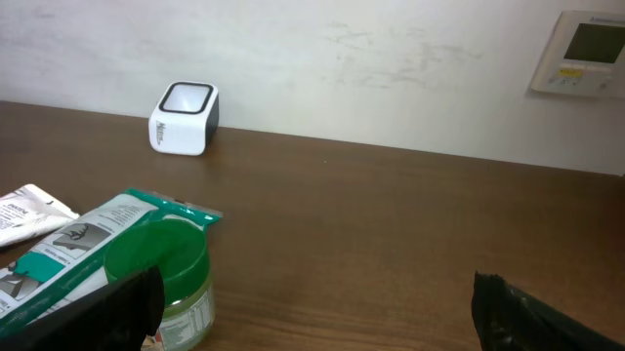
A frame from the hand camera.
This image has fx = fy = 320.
- How far is the pale green plastic packet from my fingertips?
- 28.9 cm
